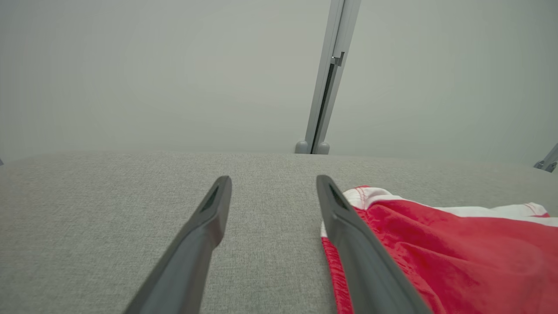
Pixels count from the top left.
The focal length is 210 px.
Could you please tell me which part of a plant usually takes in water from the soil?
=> The roots
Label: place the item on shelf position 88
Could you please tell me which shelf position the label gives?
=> The label gives shelf position 88.
Which is farther out, pixel <119, 295> or pixel <465, 23>?
=> pixel <465, 23>
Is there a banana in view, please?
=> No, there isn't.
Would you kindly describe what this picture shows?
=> Two dark gripper fingers reach over a grey surface with a crumpled piece of fabric on the right, and a metal post stands against a pale backdrop.
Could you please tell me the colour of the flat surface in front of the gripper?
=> Grey
